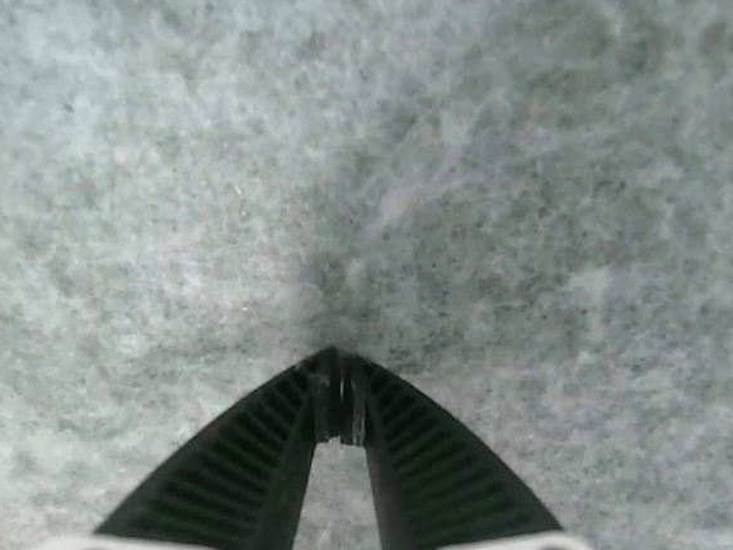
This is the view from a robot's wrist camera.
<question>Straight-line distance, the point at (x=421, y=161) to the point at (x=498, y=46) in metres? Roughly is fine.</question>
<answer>0.02</answer>
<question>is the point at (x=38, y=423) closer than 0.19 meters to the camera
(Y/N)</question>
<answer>Y.</answer>
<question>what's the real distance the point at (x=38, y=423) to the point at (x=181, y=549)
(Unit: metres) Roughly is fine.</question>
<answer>0.07</answer>
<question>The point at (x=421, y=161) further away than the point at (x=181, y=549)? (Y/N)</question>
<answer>Y.</answer>
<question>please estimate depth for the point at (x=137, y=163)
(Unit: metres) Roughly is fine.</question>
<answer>0.11</answer>
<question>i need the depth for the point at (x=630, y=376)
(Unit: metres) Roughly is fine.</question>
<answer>0.12</answer>
